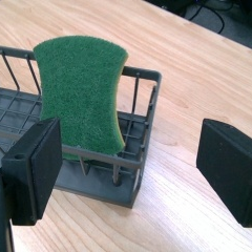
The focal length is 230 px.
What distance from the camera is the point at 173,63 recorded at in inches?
14.28

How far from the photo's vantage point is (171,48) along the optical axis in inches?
15.05

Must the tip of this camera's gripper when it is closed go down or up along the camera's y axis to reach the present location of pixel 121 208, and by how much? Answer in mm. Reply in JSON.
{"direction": "down", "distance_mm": 78}

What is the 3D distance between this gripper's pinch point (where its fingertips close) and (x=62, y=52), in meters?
0.107

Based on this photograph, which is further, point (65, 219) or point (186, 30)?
point (186, 30)

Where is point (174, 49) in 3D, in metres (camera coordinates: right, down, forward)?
(0.080, -0.125, 0.382)

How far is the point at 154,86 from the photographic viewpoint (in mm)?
196

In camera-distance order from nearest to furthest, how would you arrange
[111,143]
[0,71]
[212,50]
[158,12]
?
[111,143] → [0,71] → [212,50] → [158,12]

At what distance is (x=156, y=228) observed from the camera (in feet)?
0.740

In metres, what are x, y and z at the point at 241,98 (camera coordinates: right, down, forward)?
(0.161, -0.039, 0.328)

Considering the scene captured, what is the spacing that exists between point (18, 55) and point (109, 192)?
0.163 meters

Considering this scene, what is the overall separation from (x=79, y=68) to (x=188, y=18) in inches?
64.69

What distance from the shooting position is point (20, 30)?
15.49 inches

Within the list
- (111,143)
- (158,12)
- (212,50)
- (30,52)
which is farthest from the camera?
(158,12)

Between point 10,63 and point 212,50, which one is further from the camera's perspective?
point 212,50

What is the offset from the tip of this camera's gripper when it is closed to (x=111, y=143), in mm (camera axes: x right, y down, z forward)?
(-13, 8, 72)

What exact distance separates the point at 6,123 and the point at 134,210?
0.168 metres

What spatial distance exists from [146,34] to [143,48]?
42 millimetres

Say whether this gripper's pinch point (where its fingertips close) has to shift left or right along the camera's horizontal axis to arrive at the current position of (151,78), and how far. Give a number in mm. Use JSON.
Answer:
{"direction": "right", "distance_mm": 21}

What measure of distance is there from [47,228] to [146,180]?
11.2cm

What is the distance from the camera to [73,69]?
0.179m

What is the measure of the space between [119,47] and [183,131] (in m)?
0.153

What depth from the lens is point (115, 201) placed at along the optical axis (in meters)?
0.227

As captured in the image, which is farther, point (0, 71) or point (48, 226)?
point (0, 71)

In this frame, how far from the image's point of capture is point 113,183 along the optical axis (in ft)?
0.682

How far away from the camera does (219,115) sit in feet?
1.012

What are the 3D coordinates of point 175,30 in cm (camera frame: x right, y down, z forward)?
(8.8, -17.1, 41.2)
